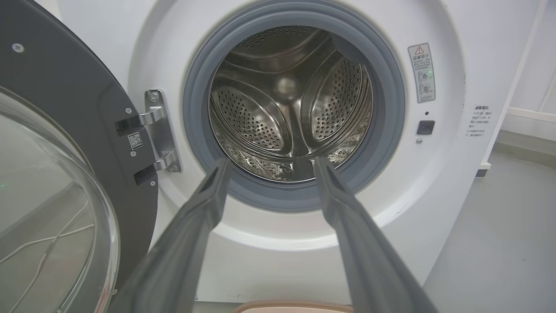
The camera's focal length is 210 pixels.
closer to camera: the point at [241, 248] or the point at [451, 268]?
the point at [241, 248]

Please report the distance between the lens and the point at [300, 199].
40.3 centimeters

The point at [103, 184] is less than 40 centimeters from camera, true?
yes

Depth of the point at [501, 264] from the viewer?
60.1 centimeters

What's the range from the camera to the point at [176, 31]?
28.2 centimeters

Give me the range from the camera to the point at [161, 14].
26.7 centimeters

